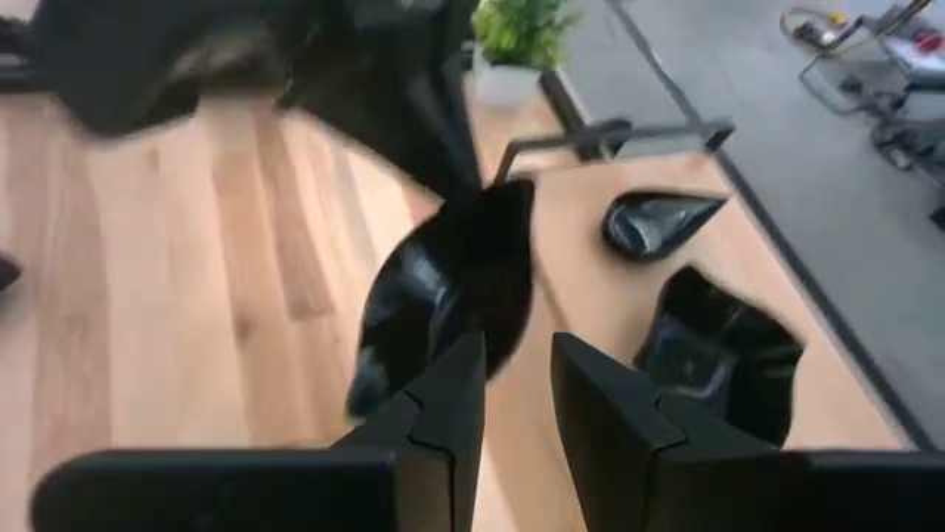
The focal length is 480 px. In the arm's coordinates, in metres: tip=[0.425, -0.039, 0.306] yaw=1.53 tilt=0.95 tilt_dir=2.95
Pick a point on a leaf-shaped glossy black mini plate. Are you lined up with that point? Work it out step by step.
Leaf-shaped glossy black mini plate: pixel (654, 219)
Where the gripper would land, going straight down: (401, 512)
Offset right in the picture ≈ 0.141 m
Offset up in the picture ≈ 0.162 m
Picture right, in the arm's axes = (cos(yaw), sin(yaw)) = (cos(1.53), sin(1.53)) = (0.041, 0.999)
Picture up, in the arm's axes = (-sin(yaw), cos(yaw)) = (-0.999, 0.041)
Move = offset right * picture right + offset up * picture up = 0.141 * (0.041, 0.999) + 0.162 * (-0.999, 0.041) = (-0.156, 0.148) m
Goal = tip + move = (0.425, -0.039) + (-0.156, 0.148) = (0.269, 0.109) m
Length of the move = sqrt((-0.156)^2 + 0.148^2) = 0.215 m
Lined up (within 0.02 m)? 0.215 >= 0.02, so no
